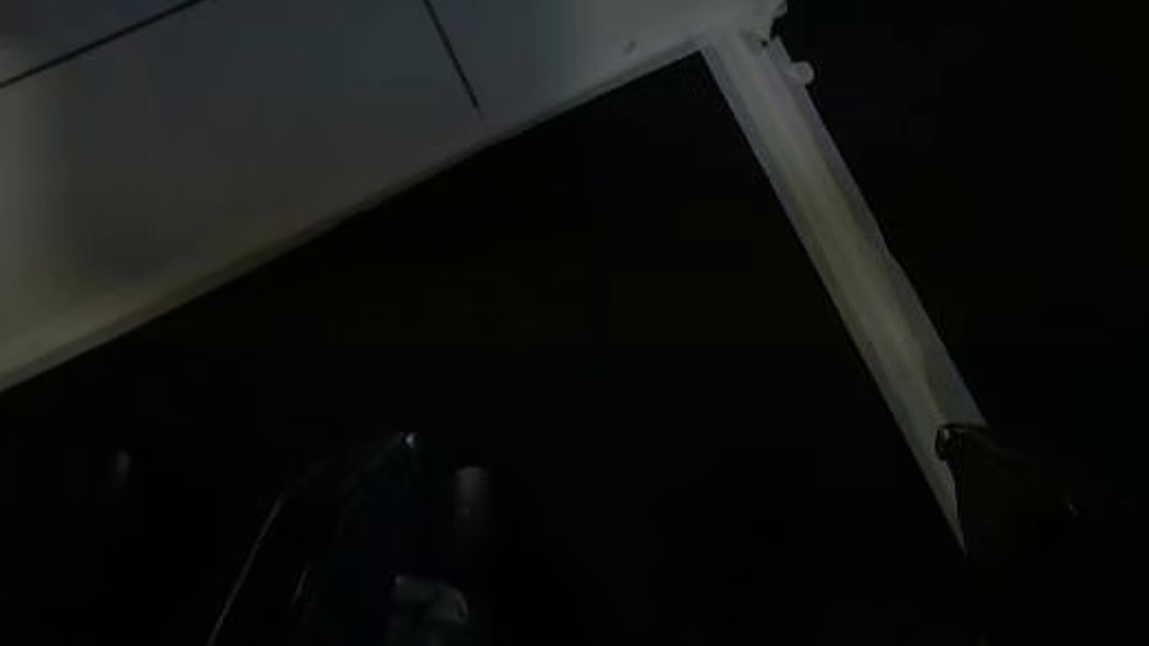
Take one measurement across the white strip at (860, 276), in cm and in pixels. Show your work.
True size ≈ 5.7 cm
Opposite edges: (831, 292), (893, 260)
Size in pixels = √((893 − 831)² + (292 − 260)²) = 70 px
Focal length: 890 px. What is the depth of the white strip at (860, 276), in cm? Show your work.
Distance = focal length × true size / size in pixels = 890 × 5.7 / 70 = 72.5 cm
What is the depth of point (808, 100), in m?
0.703
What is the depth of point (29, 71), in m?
0.672
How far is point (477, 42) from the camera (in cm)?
69.4
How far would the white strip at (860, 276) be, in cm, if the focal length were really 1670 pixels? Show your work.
Distance = focal length × true size / size in pixels = 1670 × 5.7 / 70 = 136.0 cm
